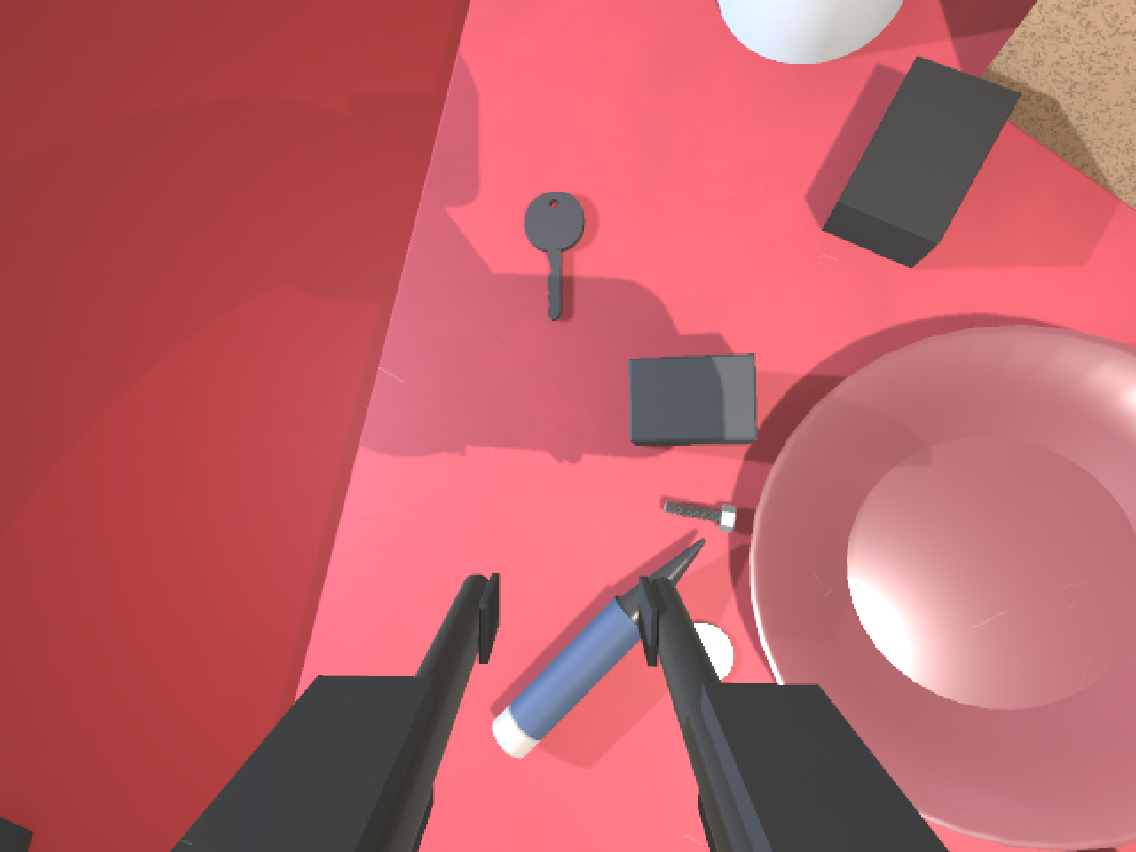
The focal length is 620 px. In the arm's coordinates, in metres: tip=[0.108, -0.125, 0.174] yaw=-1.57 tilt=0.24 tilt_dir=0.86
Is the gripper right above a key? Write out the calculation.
Key: pixel (554, 235)
Where the gripper would land: (620, 543)
Gap right in the picture: about -0.031 m
Gap up in the picture: about 0.133 m
Picture right, in the arm's axes = (cos(yaw), sin(yaw)) = (cos(-1.57), sin(-1.57)) = (0.001, -1.000)
Picture up, in the arm's axes = (-sin(yaw), cos(yaw)) = (1.000, 0.001)
Move = gap right * picture right + gap up * picture up = -0.031 * (0.001, -1.000) + 0.133 * (1.000, 0.001) = (0.133, 0.031) m
Target = tip + move = (0.108, -0.125) + (0.133, 0.031) = (0.241, -0.094) m
Length of the move = sqrt(0.133^2 + 0.031^2) = 0.137 m
Lined up (within 0.02 m)? 0.137 >= 0.02, so no
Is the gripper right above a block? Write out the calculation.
Block: pixel (693, 400)
Where the gripper would land: (620, 543)
Gap right in the picture: about 0.029 m
Gap up in the picture: about 0.056 m
Picture right, in the arm's axes = (cos(yaw), sin(yaw)) = (cos(-1.57), sin(-1.57)) = (0.001, -1.000)
Picture up, in the arm's axes = (-sin(yaw), cos(yaw)) = (1.000, 0.001)
Move = gap right * picture right + gap up * picture up = 0.029 * (0.001, -1.000) + 0.056 * (1.000, 0.001) = (0.056, -0.029) m
Target = tip + move = (0.108, -0.125) + (0.056, -0.029) = (0.164, -0.154) m
Length of the move = sqrt(0.056^2 + (-0.029)^2) = 0.063 m
Lined up (within 0.02 m)? 0.063 >= 0.02, so no
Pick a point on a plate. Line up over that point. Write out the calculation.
Plate: pixel (970, 577)
Where the gripper would land: (620, 543)
Gap right in the picture: about 0.132 m
Gap up in the picture: about -0.007 m
Picture right, in the arm's axes = (cos(yaw), sin(yaw)) = (cos(-1.57), sin(-1.57)) = (0.001, -1.000)
Picture up, in the arm's axes = (-sin(yaw), cos(yaw)) = (1.000, 0.001)
Move = gap right * picture right + gap up * picture up = 0.132 * (0.001, -1.000) + (-0.007) * (1.000, 0.001) = (-0.007, -0.132) m
Target = tip + move = (0.108, -0.125) + (-0.007, -0.132) = (0.101, -0.257) m
Length of the move = sqrt((-0.007)^2 + (-0.132)^2) = 0.132 m
Lined up already (within 0.02 m)? 0.132 >= 0.02, so no
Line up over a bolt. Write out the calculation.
Bolt: pixel (696, 512)
Where the gripper would land: (620, 543)
Gap right in the picture: about 0.031 m
Gap up in the picture: about 0.014 m
Picture right, in the arm's axes = (cos(yaw), sin(yaw)) = (cos(-1.57), sin(-1.57)) = (0.001, -1.000)
Picture up, in the arm's axes = (-sin(yaw), cos(yaw)) = (1.000, 0.001)
Move = gap right * picture right + gap up * picture up = 0.031 * (0.001, -1.000) + 0.014 * (1.000, 0.001) = (0.014, -0.031) m
Target = tip + move = (0.108, -0.125) + (0.014, -0.031) = (0.122, -0.156) m
Length of the move = sqrt(0.014^2 + (-0.031)^2) = 0.034 m
Lined up already (within 0.02 m)? 0.034 >= 0.02, so no
